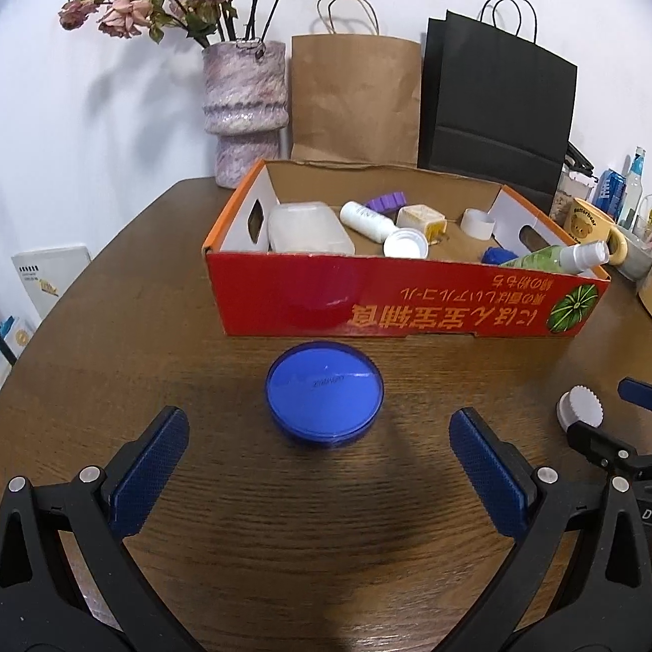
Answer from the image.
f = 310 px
Q: To slide the blue round lid away from the blue cap at (495, 255), which way should I push it, left or right, from the camera's view?
A: left
Q: If a reach ended at the white bottle at (367, 218) instead of the green spray bottle at (555, 256), which way must the arm go to fix it, left or right?
A: right
Q: Scanning the photo from right to left, which object comes up first: the mottled vase or the cream plug cube at (420, 218)?
A: the cream plug cube
Q: Considering only the blue round lid and the white round cap at (404, 243), is the white round cap at (404, 243) in the background or the foreground?
A: the background
Q: If the aim is to nudge the mottled vase so it ends up nearer the blue cap at (495, 255), should the gripper contact the mottled vase on its right or left side from the camera's perspective?
A: left
